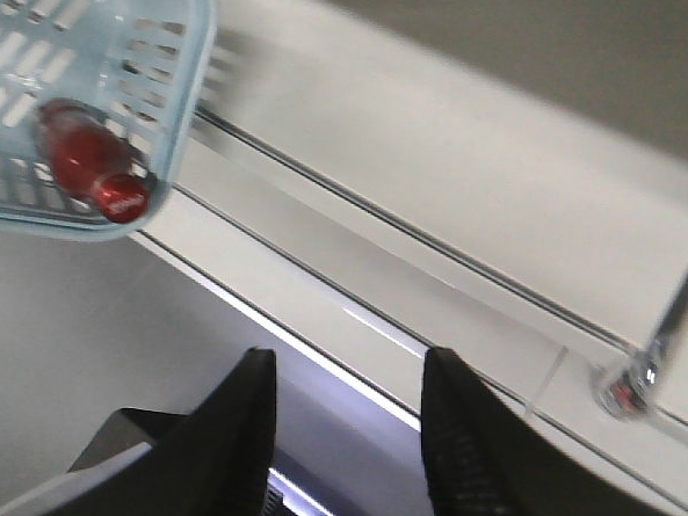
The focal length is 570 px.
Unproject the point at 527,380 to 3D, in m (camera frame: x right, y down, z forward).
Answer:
(0.204, 0.137, 0.644)

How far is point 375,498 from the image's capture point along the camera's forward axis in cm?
115.0

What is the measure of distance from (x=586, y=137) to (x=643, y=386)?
0.180 meters

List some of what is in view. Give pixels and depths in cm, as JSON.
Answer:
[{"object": "basket", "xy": [153, 57], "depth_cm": 41.3}]

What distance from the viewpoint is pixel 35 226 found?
1.206ft

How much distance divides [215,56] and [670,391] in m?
0.414

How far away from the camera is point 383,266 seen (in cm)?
70.3

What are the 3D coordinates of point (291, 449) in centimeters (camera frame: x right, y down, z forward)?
(-10.4, 38.5, 117.2)

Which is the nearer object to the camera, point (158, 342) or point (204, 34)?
point (204, 34)

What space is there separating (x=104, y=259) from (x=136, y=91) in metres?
1.015

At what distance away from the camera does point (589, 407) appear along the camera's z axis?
2.050 feet

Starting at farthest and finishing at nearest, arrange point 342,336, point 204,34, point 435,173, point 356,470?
1. point 356,470
2. point 342,336
3. point 435,173
4. point 204,34

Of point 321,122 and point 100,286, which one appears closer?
point 321,122

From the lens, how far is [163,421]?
103.4cm

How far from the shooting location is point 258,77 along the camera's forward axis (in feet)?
1.531

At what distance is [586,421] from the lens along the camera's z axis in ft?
2.046

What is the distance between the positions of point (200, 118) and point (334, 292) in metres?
0.344

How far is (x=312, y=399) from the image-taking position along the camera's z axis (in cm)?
117.6
